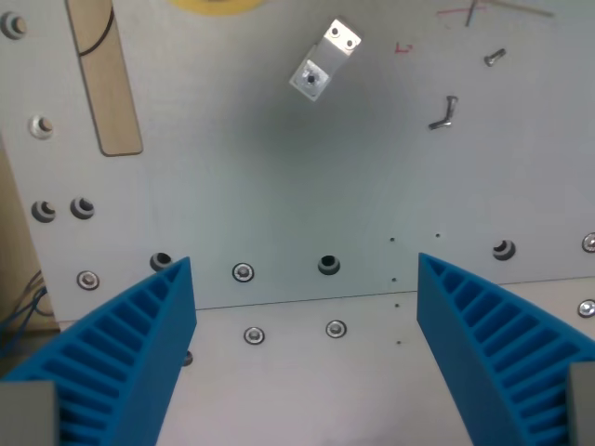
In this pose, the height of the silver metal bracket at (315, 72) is 29 millimetres.
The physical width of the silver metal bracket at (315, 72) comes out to 21 millimetres.
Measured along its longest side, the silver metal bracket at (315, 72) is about 52 millimetres.
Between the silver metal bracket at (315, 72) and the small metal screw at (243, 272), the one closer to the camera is the silver metal bracket.
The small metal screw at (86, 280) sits 454 millimetres from the camera.
